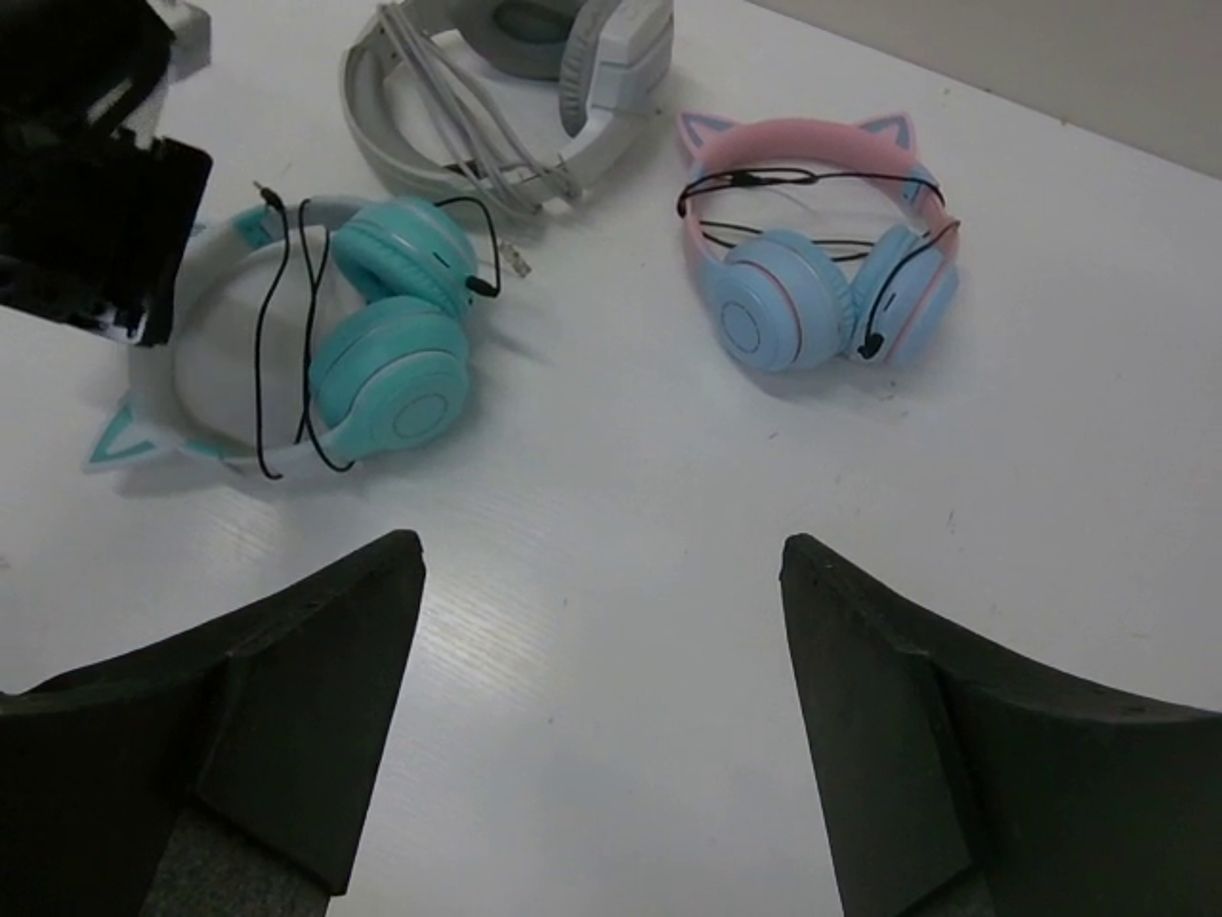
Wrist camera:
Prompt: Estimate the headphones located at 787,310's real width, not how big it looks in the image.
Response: 0.165 metres

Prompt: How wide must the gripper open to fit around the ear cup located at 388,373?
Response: 0.084 metres

